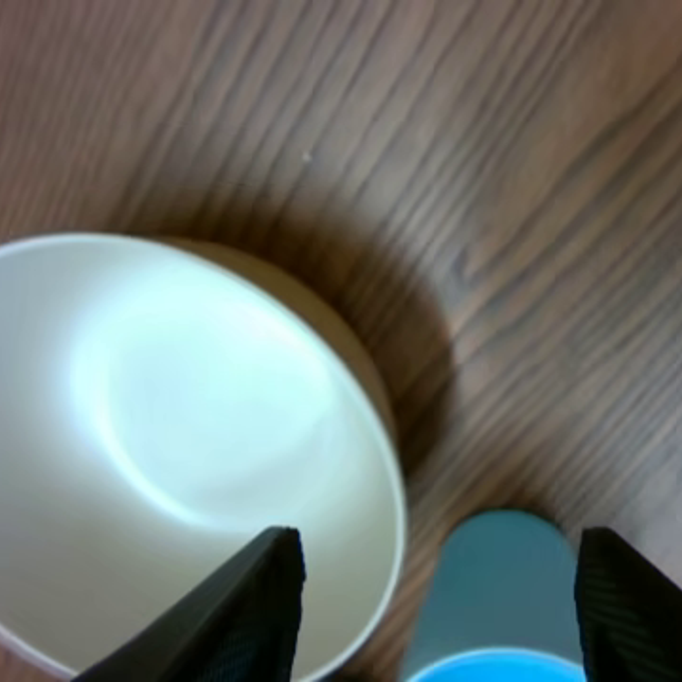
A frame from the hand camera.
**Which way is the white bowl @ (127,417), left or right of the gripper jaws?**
Left.

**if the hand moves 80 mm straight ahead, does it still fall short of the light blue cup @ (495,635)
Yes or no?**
No.

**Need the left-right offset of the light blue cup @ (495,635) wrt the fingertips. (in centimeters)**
Right: 1.9 cm.

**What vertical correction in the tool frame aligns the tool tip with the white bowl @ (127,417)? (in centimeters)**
Down: 6.5 cm.

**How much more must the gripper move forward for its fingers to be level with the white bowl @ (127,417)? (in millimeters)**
146 mm.

